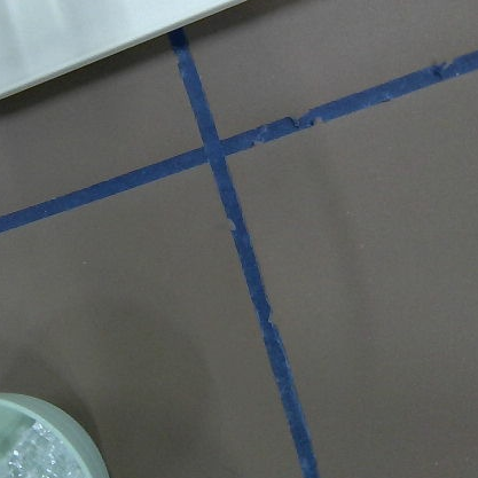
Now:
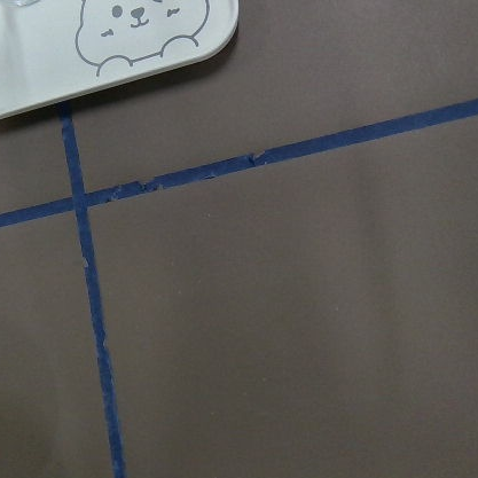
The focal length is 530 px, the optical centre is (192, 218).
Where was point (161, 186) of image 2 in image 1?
[320, 119]
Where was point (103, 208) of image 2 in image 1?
[247, 155]
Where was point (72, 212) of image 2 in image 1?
[207, 165]
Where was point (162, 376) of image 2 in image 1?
[351, 350]
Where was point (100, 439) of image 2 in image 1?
[279, 434]
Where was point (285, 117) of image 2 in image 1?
[476, 14]
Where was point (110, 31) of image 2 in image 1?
out of view
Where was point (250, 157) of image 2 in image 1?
[435, 69]
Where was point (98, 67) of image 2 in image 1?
out of view
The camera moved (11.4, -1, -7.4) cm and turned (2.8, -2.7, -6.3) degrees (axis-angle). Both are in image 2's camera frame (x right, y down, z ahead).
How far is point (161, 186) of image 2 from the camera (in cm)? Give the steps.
Same point in image 1: (320, 119)
Lens distortion: small
With the camera's turn undone = (320, 119) rotated by (-2.8, 2.7, 6.3) degrees = (354, 160)
Disparity in x = 354 - 161 = 193 px
Pixels from centre = 354 - 192 = 162 px
Depth = (focal length × move right - pixels from centre × move ahead) / disparity = (530 × 11.4 - 162 × (-7.4)) / 193 = (6042 - (-1198.8)) / 193 = 7240.8 / 193 = 37.5 cm
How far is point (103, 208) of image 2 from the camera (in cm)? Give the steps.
Same point in image 1: (247, 155)
Lens distortion: small
With the camera's turn undone = (247, 155) rotated by (-2.8, 2.7, 6.3) degrees = (277, 189)
Disparity in x = 277 - 103 = 174 px
Pixels from centre = 277 - 192 = 85 px
Depth = (focal length × move right - pixels from centre × move ahead) / disparity = (530 × 11.4 - 85 × (-7.4)) / 174 = (6042 - (-629)) / 174 = 6671 / 174 = 38.3 cm
